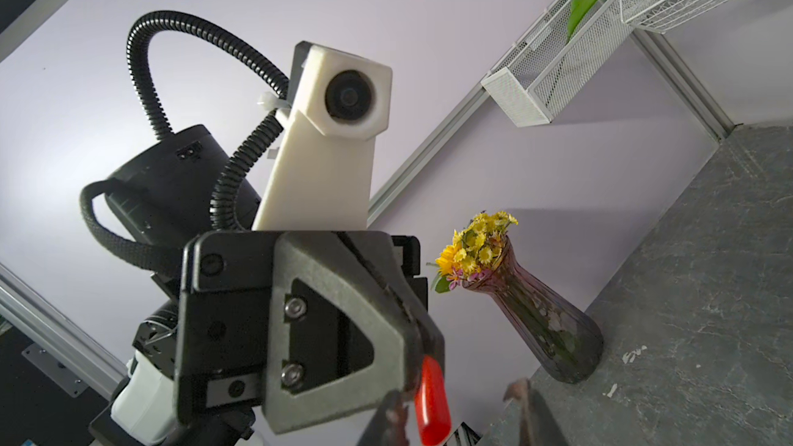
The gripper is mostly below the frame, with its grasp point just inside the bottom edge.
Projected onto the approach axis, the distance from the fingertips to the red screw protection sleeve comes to 0.007m.
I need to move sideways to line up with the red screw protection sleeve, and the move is 0.007m to the left.
